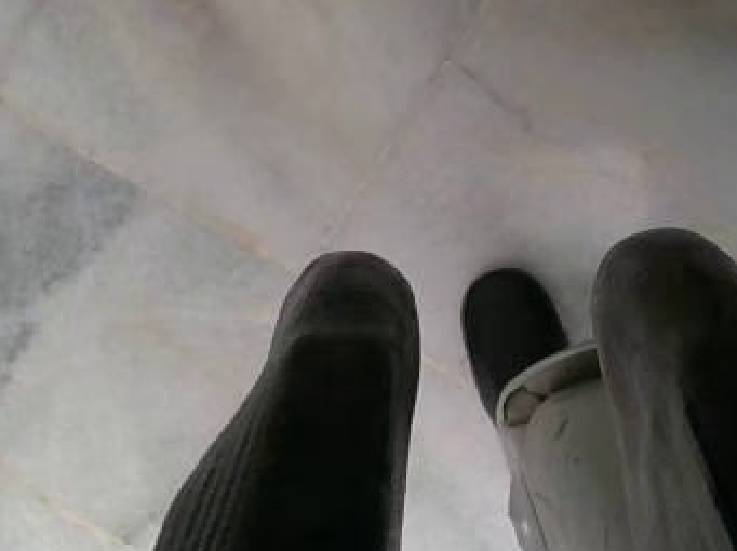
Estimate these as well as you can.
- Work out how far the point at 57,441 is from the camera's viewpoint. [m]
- 0.69 meters.
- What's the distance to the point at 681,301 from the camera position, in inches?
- 3 inches.
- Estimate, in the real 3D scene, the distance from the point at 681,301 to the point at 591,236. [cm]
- 56 centimeters.
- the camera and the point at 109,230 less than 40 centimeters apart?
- No.
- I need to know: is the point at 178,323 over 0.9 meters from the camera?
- No.
